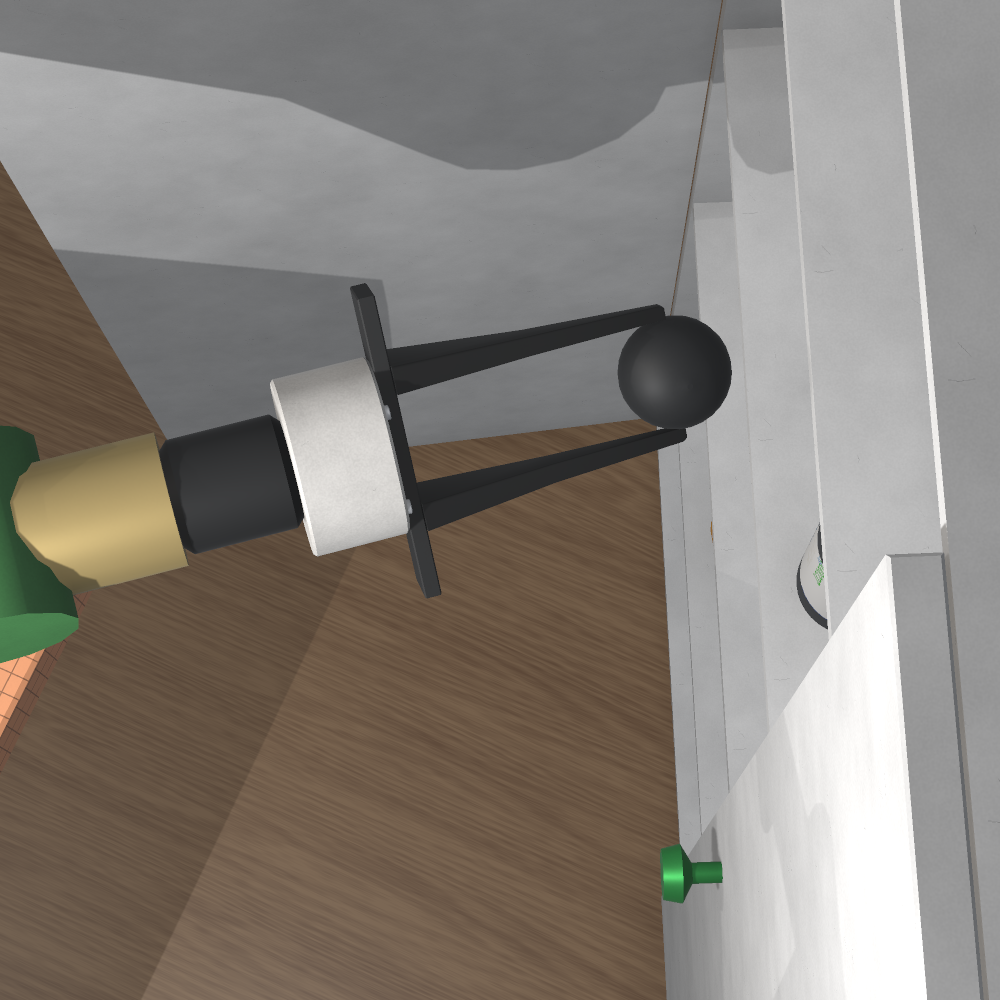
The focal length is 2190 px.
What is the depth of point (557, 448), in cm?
163.2
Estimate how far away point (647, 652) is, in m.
1.592
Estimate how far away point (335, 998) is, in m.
1.535
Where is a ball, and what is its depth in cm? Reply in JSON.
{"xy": [674, 372], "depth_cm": 74.6}
